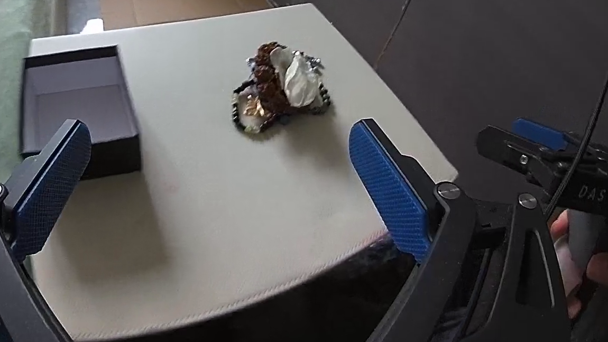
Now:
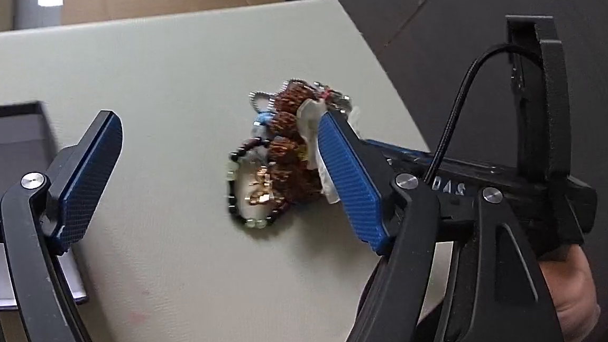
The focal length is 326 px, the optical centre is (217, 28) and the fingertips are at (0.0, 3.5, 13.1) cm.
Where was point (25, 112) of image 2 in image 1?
[107, 55]
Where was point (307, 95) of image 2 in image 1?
[276, 46]
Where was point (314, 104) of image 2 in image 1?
[282, 50]
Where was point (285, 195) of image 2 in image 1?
[272, 111]
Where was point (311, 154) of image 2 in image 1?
[282, 79]
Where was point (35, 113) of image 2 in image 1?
[114, 56]
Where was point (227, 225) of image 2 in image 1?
[232, 130]
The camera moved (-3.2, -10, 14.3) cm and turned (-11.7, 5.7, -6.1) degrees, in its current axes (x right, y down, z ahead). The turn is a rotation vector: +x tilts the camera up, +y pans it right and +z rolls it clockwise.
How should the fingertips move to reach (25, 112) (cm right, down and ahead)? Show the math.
Same point in image 1: (107, 55)
Lens distortion: too large to triangulate
Estimated depth ≈ 16.0 cm
Right of the camera ≈ -11.1 cm
Down from the camera ≈ 4.9 cm
From the fingertips = (right, down, depth) − fingertips = (-11.1, 4.9, 16.0) − (0.0, 3.5, 13.1) = (-11.1, 1.4, 2.9) cm
Between the fingers? no
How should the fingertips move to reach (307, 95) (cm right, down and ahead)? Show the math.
Same point in image 1: (276, 46)
Lens distortion: small
With the camera's turn undone = (276, 46) rotated by (11.7, -5.7, 6.1) degrees = (245, -16)
Disparity in y = -16 − 95 = -111 px
Pixels from centre = -16 − 28 = -44 px
Depth = (focal length × move down − pixels from centre × move ahead) / disparity = (326 × (-10) − (-44) × 14.3) / (-111) = (-3260 − (-629.2)) / (-111) = -2630.8 / (-111) = 23.7 cm
Right of the camera ≈ 6.8 cm
Down from the camera ≈ 5.1 cm
From the fingertips = (right, down, depth) − fingertips = (6.8, 5.1, 23.7) − (0.0, 3.5, 13.1) = (6.8, 1.6, 10.6) cm
Between the fingers? no
